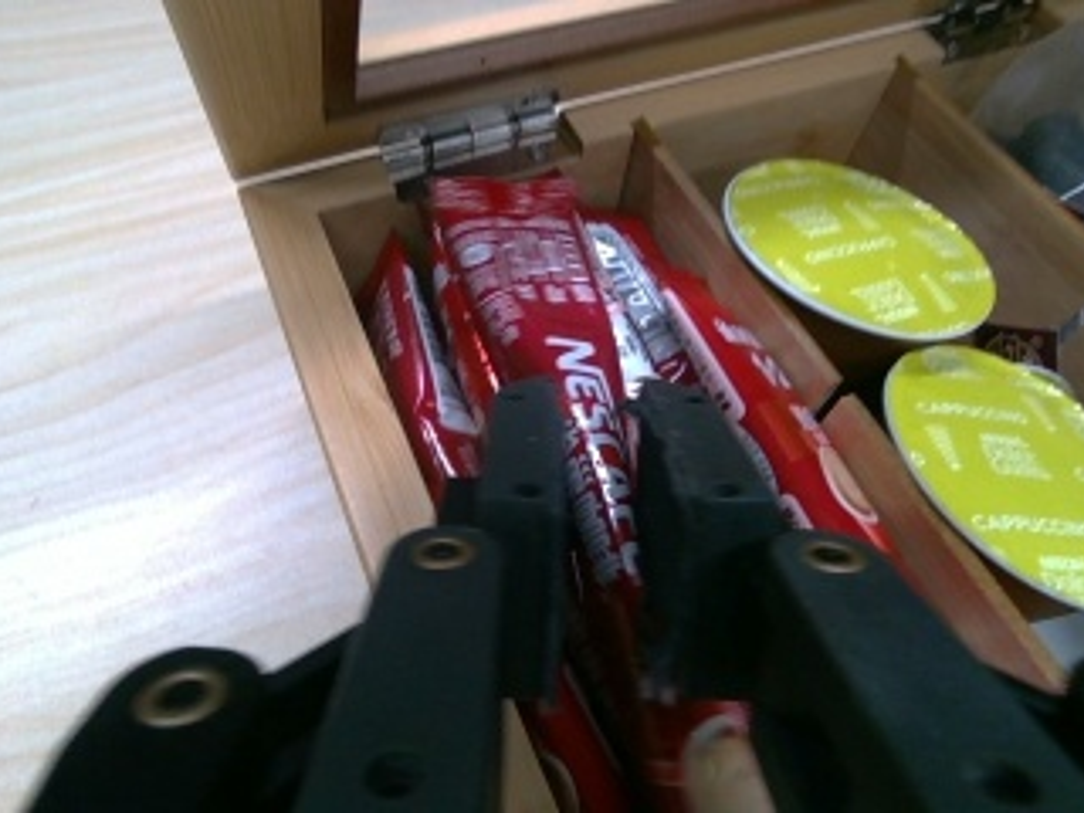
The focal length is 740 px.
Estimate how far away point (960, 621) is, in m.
0.105
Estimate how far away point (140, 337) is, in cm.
20.6
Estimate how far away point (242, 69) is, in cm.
10.0
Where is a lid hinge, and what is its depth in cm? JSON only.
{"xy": [431, 143], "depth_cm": 13.7}
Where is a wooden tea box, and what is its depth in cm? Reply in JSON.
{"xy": [713, 86], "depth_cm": 15.7}
